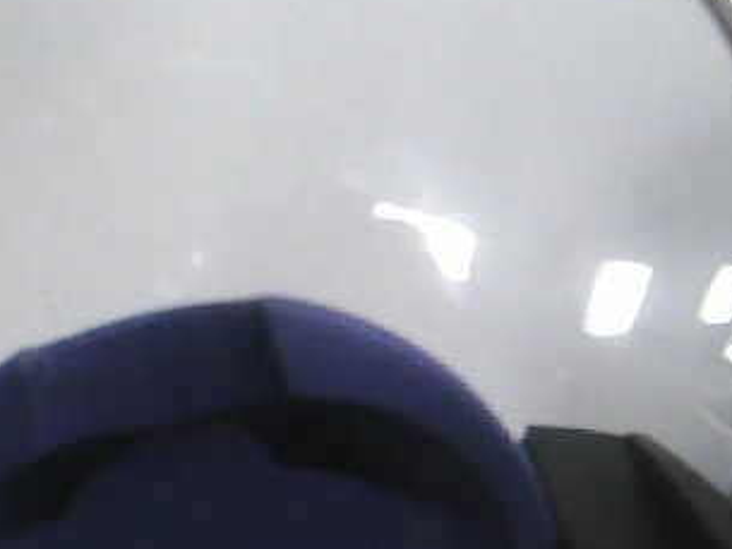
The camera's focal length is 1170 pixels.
Of the point at (140, 485) and the point at (135, 231), the shallower in depth is the point at (140, 485).
Going straight from the point at (702, 391) to the point at (135, 231) covers 0.138m.
The distance between the lens and the point at (447, 49) is 0.277m.
Measured in 3D, the distance from the point at (270, 183) to the point at (327, 125) is 0.019m.
